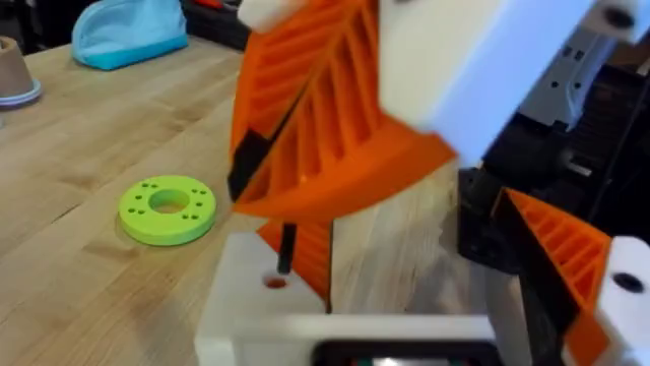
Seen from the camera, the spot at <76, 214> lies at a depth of 35.4 centimeters.
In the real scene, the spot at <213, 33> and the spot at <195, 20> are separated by 4.5 centimeters, point to point.
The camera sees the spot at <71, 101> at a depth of 50.8 centimeters.
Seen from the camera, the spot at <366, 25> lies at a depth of 10.8 centimeters.
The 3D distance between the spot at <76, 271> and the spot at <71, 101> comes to 30.9 centimeters.
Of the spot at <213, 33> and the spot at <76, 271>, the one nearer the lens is the spot at <76, 271>.
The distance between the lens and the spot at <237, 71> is 69.6 centimeters.
